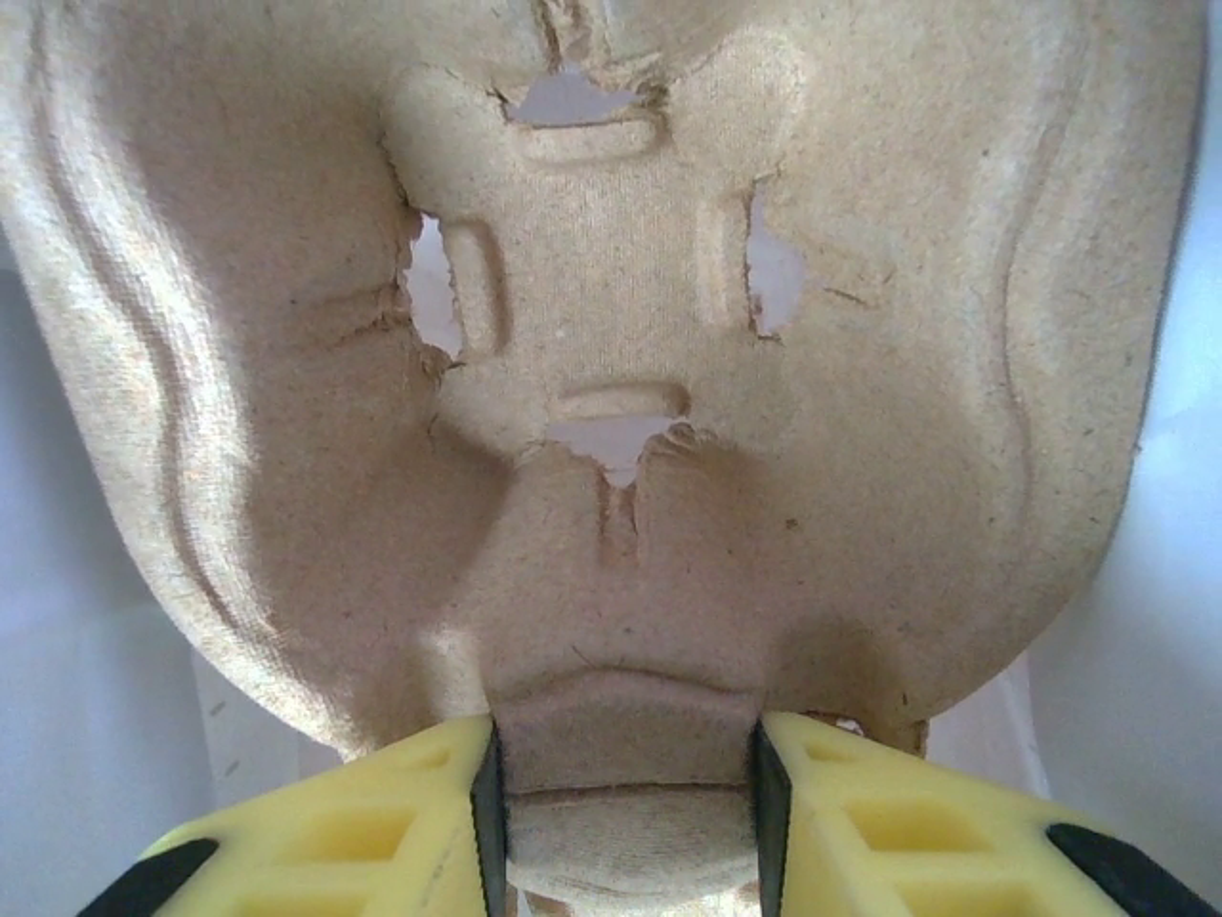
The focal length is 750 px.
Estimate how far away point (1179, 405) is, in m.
0.071
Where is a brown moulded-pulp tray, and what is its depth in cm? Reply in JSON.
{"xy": [611, 344], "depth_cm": 10.2}
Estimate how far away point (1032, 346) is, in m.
0.073
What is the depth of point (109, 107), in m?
0.065
